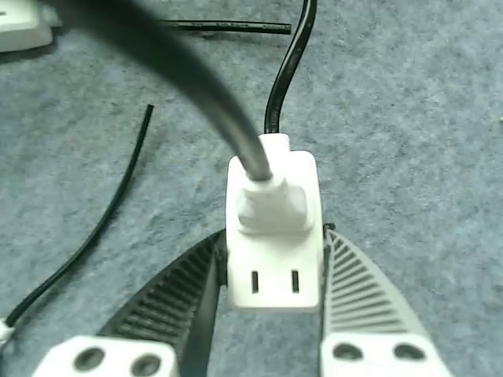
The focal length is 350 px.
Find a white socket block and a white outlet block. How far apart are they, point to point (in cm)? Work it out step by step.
White socket block: pixel (273, 216), depth ≈ 9.9 cm
White outlet block: pixel (25, 31), depth ≈ 18.5 cm
Difference across the image ≈ 15.4 cm
Depth difference = 18.5 - 9.9 = 8.6 cm
Total distance = √(difference across the image² + depth difference²) = √(15.4² + 8.6²) = 17.6 cm
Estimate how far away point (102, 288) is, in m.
0.177
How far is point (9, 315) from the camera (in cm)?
17.5
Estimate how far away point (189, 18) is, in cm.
20.2
